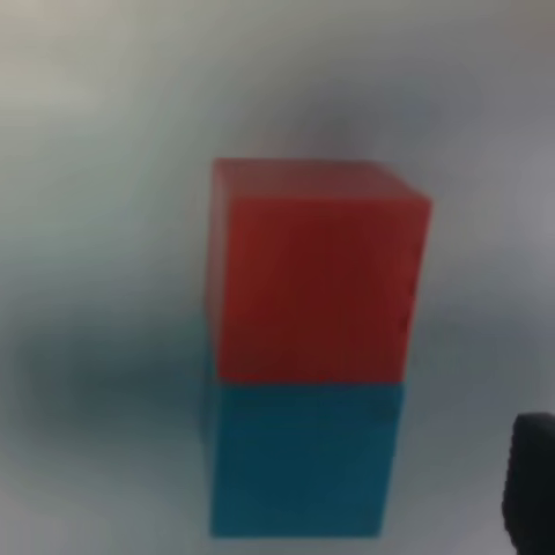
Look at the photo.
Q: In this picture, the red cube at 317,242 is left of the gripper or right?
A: right
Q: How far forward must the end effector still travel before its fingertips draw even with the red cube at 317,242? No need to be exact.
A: 3 centimetres
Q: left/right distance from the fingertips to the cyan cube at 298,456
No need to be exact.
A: 2 centimetres right
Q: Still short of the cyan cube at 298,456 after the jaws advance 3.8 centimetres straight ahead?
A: no
